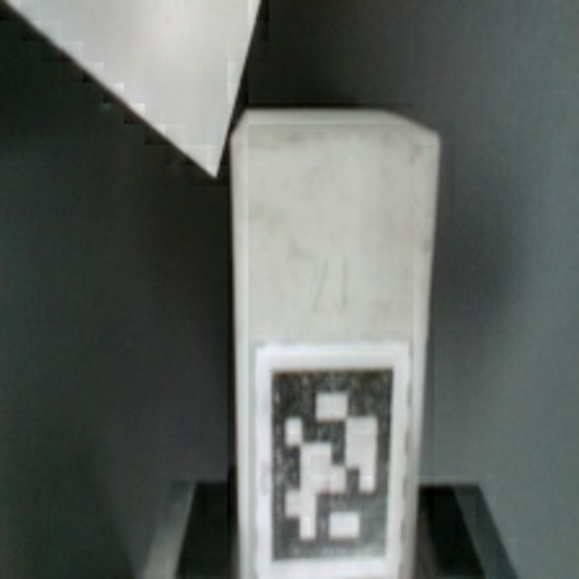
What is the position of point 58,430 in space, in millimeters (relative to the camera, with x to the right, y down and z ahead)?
(-61, 21, 107)

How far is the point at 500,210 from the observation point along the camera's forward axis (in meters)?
0.10

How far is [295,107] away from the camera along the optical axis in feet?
0.31

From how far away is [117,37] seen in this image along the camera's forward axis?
8.9 centimetres

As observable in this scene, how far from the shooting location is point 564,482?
11.8cm

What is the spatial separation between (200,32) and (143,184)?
2.4 centimetres

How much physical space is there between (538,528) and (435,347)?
0.157 feet

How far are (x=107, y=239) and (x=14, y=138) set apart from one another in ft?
0.08

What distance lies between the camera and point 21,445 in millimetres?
107

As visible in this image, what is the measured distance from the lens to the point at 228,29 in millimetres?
90

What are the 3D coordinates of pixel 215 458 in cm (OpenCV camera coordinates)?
(-2.1, 2.6, 11.1)

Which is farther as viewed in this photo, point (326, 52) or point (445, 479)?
point (445, 479)

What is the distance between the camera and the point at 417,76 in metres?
0.10

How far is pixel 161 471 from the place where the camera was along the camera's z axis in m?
0.11

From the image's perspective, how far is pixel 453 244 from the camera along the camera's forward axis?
0.338 ft

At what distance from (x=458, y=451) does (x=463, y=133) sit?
0.162 feet

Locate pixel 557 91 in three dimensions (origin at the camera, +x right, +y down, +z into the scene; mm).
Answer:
(63, -26, 97)

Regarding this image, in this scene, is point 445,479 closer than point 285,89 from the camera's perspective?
No

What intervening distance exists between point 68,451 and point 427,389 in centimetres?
9.6

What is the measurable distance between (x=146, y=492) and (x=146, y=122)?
0.06 metres

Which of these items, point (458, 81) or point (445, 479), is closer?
point (458, 81)
